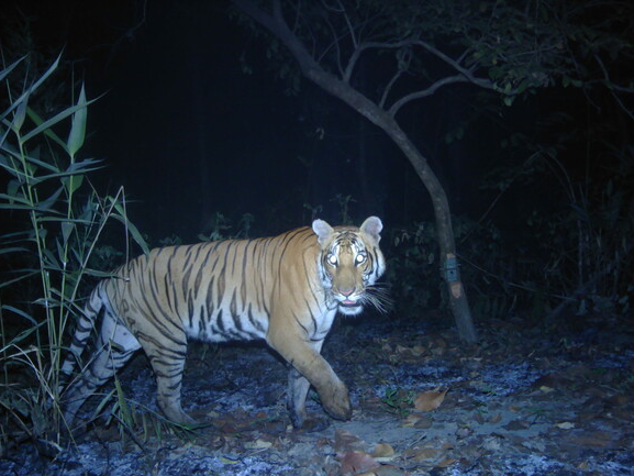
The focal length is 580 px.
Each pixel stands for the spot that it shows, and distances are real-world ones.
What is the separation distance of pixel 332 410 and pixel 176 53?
456 inches

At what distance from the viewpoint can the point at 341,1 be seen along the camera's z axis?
239 inches

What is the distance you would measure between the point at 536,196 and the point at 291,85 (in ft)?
12.7

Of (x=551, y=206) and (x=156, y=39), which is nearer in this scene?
(x=551, y=206)

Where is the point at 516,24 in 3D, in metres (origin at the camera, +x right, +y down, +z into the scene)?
(1.60, -1.71, 4.65)

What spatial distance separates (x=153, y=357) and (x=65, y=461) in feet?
3.00

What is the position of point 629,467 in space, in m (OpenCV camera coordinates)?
(1.49, 1.10, 2.77)

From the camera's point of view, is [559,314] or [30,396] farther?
[559,314]

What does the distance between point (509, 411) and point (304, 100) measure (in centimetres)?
673

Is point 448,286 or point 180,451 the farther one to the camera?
point 448,286

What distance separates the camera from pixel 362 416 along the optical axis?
12.3 ft

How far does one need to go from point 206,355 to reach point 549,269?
3838 millimetres

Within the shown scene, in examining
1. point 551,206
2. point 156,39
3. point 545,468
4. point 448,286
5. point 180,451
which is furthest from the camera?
point 156,39

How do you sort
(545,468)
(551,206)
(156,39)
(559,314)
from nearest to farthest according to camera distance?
(545,468) → (559,314) → (551,206) → (156,39)

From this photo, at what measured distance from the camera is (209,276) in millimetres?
4124

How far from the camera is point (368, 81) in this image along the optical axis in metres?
10.7

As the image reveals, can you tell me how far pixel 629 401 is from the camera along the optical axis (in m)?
3.62

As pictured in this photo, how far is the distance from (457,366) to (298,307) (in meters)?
1.74

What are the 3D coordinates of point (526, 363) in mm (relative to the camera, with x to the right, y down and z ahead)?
(1690, 1009, 4669)

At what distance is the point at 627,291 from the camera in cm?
623

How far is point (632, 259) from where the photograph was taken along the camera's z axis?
630 centimetres

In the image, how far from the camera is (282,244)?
4121 millimetres

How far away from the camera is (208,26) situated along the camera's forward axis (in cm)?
1266
